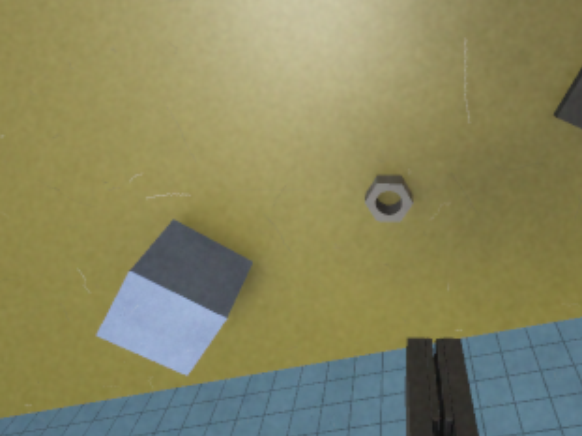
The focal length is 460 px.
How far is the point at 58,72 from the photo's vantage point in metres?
0.184

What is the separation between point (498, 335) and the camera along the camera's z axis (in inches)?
23.08

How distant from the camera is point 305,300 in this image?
0.700 feet

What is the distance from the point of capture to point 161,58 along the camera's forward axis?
0.569 feet

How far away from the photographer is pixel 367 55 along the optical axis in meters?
0.156

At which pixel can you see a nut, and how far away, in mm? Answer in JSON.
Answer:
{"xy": [388, 208], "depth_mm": 179}

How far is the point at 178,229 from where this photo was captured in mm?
202

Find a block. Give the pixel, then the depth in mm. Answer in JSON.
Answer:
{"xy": [176, 298], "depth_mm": 177}
